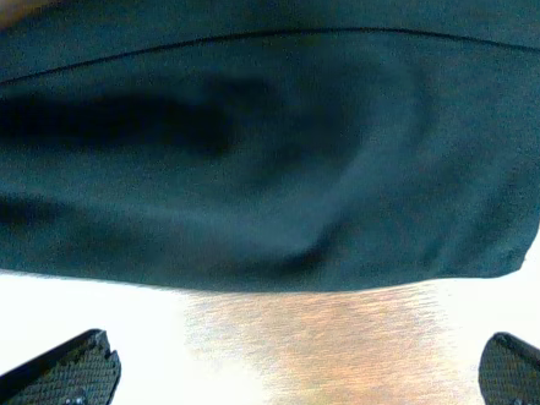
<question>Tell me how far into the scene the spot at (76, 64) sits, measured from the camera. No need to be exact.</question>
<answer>roughly 5in</answer>
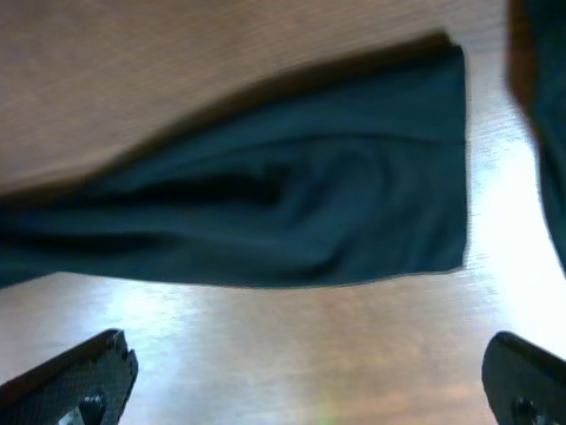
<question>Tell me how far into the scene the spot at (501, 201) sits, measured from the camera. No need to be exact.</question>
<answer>roughly 8in</answer>
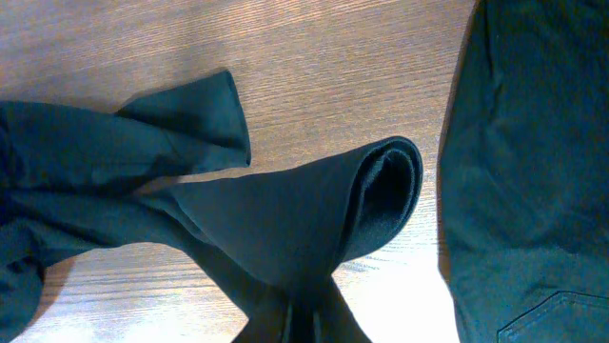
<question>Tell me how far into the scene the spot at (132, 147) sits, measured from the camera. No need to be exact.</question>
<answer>roughly 13in</answer>
